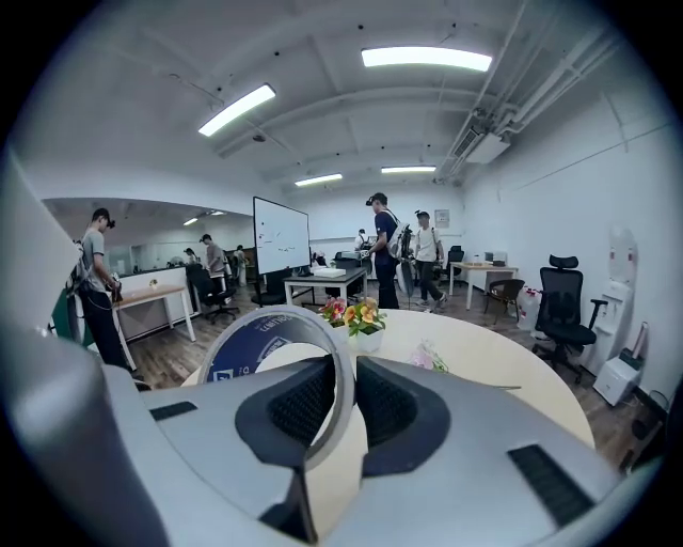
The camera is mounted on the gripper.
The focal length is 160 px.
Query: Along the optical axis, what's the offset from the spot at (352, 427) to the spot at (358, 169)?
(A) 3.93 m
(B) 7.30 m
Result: (A) 3.93 m
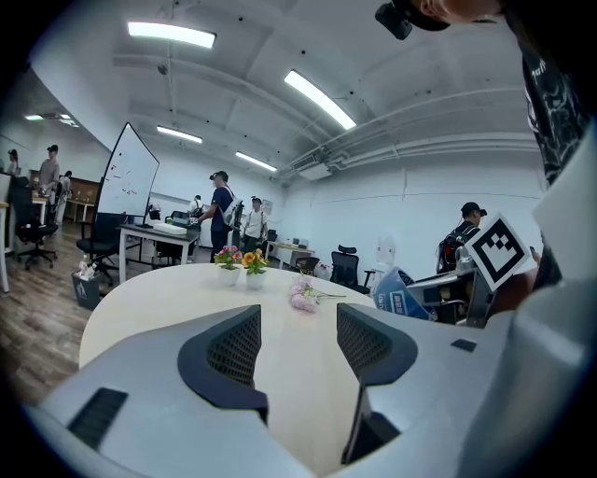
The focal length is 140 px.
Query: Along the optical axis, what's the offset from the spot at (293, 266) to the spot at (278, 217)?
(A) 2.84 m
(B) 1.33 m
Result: (B) 1.33 m
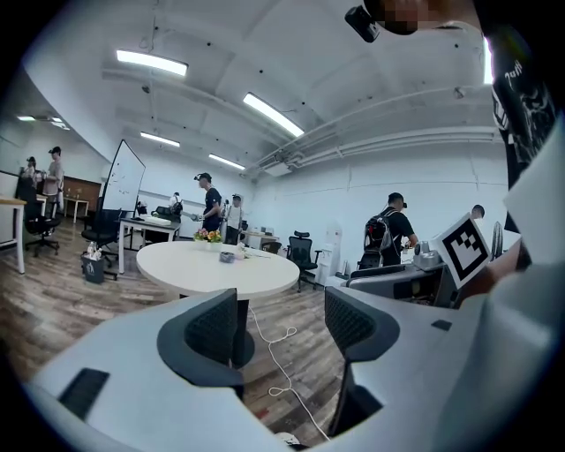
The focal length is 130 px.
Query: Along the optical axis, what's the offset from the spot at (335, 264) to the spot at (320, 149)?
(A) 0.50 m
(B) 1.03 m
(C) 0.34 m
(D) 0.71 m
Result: (D) 0.71 m
